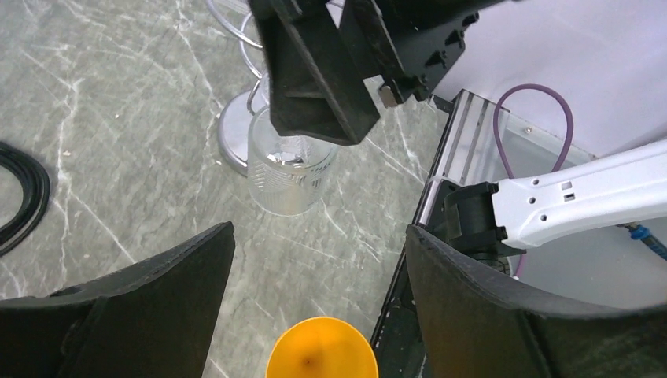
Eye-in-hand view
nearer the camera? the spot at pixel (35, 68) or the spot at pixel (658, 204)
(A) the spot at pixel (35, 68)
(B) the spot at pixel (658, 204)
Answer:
B
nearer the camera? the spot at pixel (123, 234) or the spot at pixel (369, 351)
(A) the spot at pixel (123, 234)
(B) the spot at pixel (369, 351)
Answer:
B
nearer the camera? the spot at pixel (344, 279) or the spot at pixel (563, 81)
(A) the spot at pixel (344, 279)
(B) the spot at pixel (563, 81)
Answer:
A
